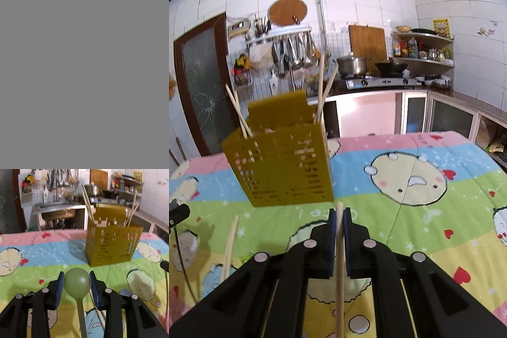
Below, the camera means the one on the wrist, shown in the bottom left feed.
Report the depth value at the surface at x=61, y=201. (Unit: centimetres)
About 120.3 cm from the camera.
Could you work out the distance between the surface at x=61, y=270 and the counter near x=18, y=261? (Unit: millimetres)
158 mm
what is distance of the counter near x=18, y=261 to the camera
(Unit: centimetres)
Around 24.0 cm.
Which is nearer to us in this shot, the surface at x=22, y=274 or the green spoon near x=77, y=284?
Closer: the green spoon near x=77, y=284
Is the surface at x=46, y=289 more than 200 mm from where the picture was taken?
No
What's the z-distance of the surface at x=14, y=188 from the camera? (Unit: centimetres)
That's 74.3 cm.
